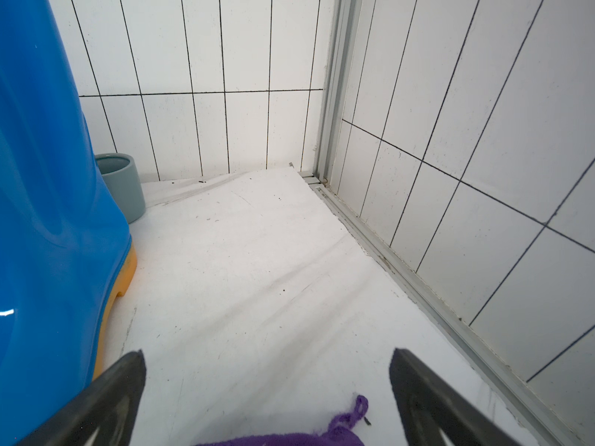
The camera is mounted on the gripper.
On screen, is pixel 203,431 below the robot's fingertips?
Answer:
yes
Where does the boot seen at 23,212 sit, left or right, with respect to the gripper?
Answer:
left
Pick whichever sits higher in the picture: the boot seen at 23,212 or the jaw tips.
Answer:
the boot seen at 23,212
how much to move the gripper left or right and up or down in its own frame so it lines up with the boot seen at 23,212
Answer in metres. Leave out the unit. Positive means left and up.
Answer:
(0.159, 0.020)
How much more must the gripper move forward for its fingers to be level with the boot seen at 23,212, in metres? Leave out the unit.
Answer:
0.084
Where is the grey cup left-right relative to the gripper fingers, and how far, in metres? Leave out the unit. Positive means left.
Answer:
0.190
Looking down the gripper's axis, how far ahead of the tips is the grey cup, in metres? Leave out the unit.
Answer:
0.248
